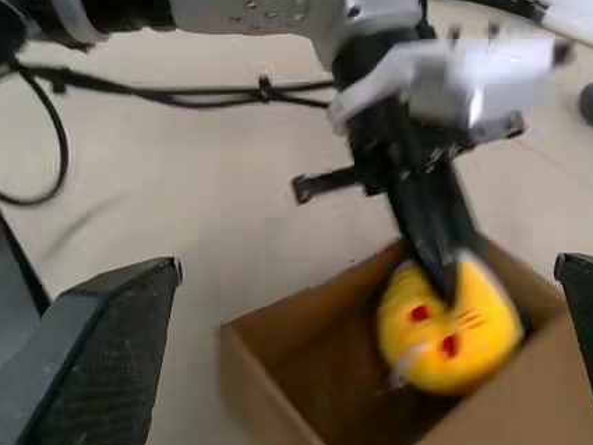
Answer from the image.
Input: Which of pixel <66, 225> or pixel <83, 410> is the shorter distance from the camera?
a: pixel <66, 225>
b: pixel <83, 410>
Output: b
Input: Camera-to-pixel <497, 338> range?
a: 227 mm
b: 679 mm
c: 393 mm
Output: a
Input: From this vantage point, how far off is pixel <328, 50>?
a: 533 mm
b: 270 mm
c: 137 mm
Output: b
Input: How far away does pixel <430, 363> sit from the point where this was shot?
a: 139 mm
b: 228 mm
Output: b
Input: Give the depth of pixel <383, 155> relative to the camera.
a: 125 mm
b: 247 mm
Output: b
Input: Let me know the depth of pixel <487, 338>.
a: 227 mm
b: 392 mm
c: 677 mm
d: 1169 mm
Output: a
Input: How much is the distance from pixel <66, 225> to pixel <487, 338>?
a: 138 mm
b: 69 mm
c: 276 mm
d: 34 mm
Output: c
